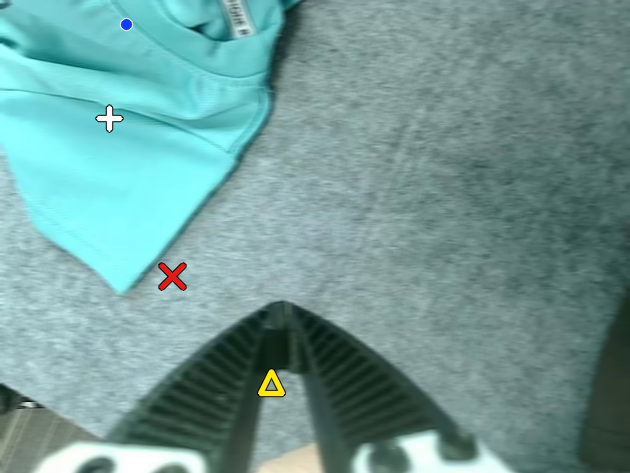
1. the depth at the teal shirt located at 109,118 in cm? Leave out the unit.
23.7
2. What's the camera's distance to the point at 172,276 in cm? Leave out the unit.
25.6
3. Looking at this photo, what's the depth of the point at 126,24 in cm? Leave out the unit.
20.2
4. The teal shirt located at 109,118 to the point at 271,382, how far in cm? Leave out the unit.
16.9
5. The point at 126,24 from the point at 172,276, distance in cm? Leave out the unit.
13.0
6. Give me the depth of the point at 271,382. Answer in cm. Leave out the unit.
25.6
